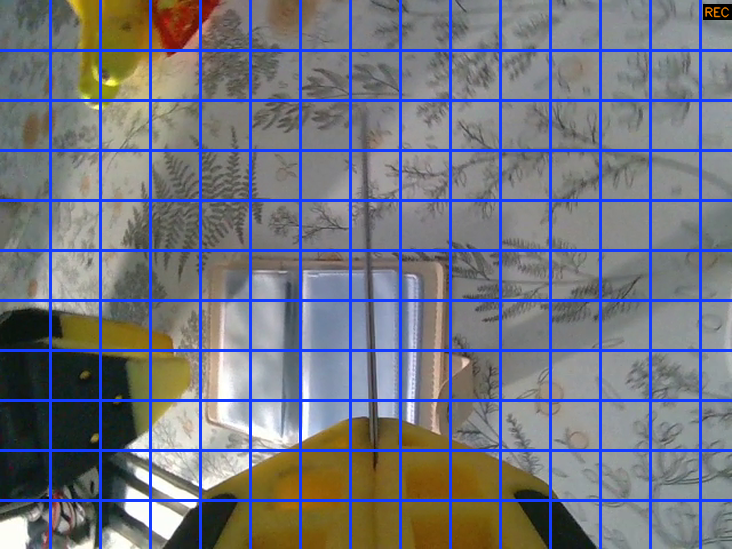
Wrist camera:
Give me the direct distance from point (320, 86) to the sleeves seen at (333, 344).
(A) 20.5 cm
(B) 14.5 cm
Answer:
(B)
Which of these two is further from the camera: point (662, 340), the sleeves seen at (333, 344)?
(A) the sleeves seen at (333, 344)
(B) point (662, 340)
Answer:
(A)
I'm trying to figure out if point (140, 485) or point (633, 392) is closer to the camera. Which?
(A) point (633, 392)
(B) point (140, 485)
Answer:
(A)
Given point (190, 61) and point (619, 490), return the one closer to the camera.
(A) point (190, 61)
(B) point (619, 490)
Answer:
(B)
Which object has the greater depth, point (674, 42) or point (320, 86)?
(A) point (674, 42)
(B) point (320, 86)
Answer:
(B)
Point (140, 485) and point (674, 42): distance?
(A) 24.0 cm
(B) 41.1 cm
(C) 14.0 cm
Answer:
(B)
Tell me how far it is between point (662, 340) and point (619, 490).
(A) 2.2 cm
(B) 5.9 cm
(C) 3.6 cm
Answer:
(B)
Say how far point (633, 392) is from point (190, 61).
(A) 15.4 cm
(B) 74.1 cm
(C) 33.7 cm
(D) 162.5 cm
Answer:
(C)
